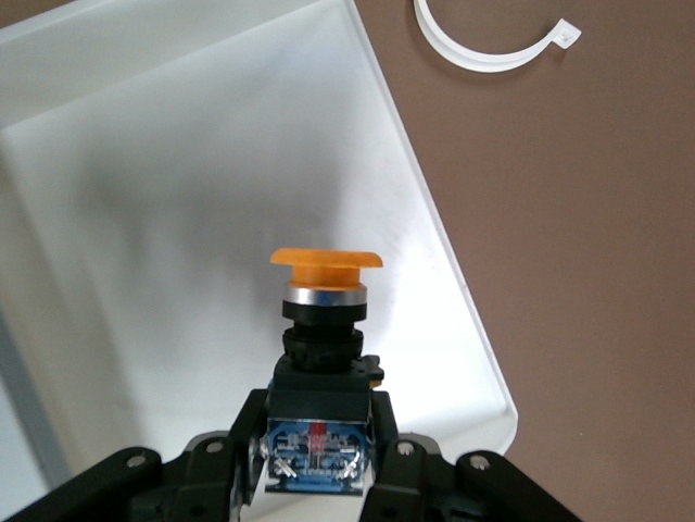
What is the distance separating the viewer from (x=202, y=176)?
226mm

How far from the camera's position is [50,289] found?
0.221 metres

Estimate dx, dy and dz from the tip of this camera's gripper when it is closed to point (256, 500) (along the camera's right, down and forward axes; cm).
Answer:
(-4.1, 7.3, 7.0)

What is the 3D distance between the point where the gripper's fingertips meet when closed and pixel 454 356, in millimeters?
101

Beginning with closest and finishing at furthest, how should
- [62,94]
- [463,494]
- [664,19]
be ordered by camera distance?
[463,494], [62,94], [664,19]

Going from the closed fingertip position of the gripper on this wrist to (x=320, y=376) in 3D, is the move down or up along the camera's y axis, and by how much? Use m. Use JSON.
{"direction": "up", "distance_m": 0.023}

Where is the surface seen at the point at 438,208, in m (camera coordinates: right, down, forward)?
(0.091, -0.056, 0.436)

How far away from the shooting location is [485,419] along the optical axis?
0.772 feet

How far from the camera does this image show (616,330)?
0.444 metres

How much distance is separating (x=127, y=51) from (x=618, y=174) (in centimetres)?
45.6

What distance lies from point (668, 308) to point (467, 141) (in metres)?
0.279

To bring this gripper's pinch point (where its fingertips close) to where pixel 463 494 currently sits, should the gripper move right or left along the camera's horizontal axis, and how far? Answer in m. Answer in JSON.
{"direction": "right", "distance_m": 0.039}

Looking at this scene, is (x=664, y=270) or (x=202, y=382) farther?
(x=664, y=270)

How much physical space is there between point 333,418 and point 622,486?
1.569ft

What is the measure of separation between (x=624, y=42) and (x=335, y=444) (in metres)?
0.504

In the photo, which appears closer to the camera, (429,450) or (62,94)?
(429,450)

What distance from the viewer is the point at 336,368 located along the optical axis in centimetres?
13.7

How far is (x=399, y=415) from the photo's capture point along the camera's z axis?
235 mm

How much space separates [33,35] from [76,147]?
0.061 m

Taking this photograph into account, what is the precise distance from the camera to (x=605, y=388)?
44.6 cm

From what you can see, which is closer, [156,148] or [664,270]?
[156,148]

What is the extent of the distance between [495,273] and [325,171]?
10.87 inches

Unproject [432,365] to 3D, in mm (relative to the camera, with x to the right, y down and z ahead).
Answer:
(46, 58, 236)

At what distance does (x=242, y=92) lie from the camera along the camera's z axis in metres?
0.225

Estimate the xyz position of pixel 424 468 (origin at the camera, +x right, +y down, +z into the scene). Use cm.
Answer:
(1.9, 5.4, 10.9)

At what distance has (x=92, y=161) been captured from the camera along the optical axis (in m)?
0.223

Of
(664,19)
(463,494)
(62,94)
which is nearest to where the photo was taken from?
(463,494)
